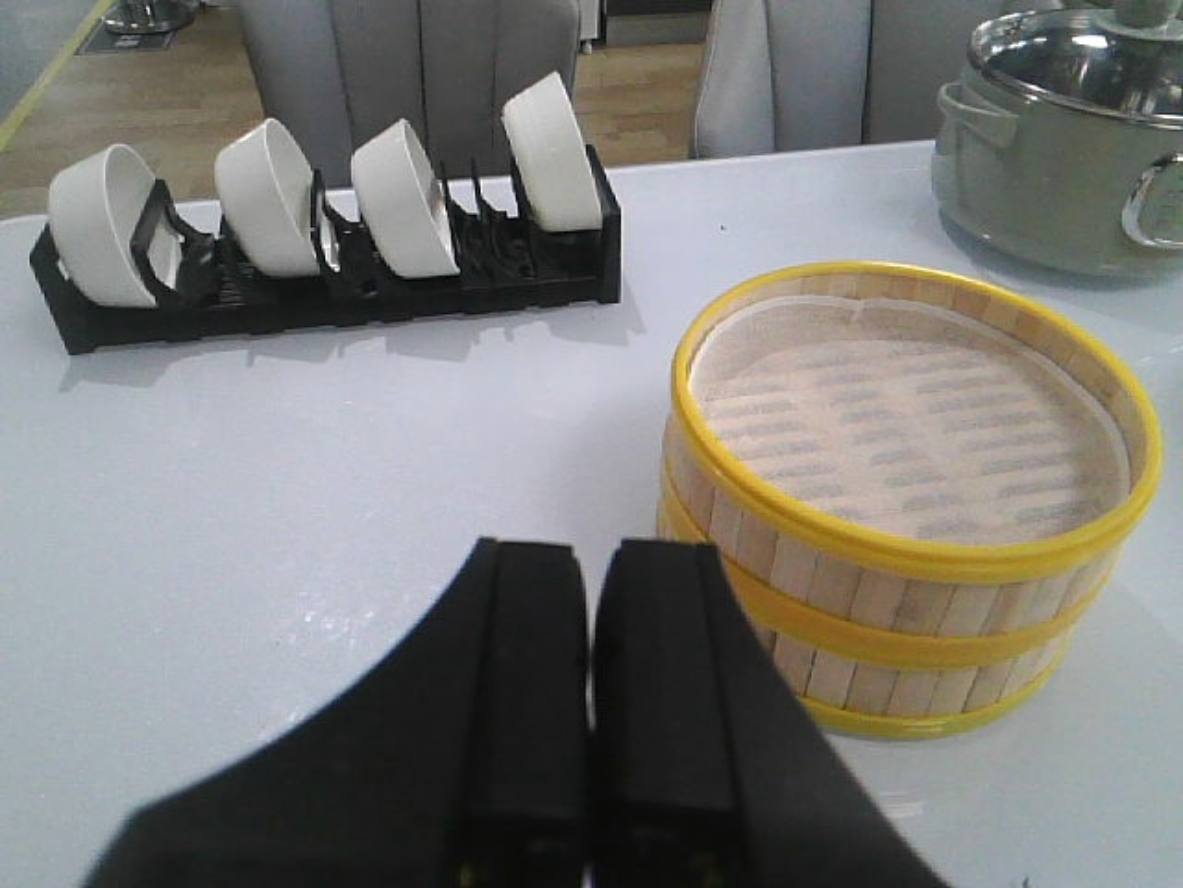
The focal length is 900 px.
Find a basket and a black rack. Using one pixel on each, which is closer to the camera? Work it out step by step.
Basket: at (914, 461), depth ≈ 43.9 cm
Black rack: at (520, 267), depth ≈ 71.1 cm
Compare the depths: 43.9 < 71.1
Answer: basket
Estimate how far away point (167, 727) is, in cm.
42.9
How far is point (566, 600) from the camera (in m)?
0.099
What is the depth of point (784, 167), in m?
0.902
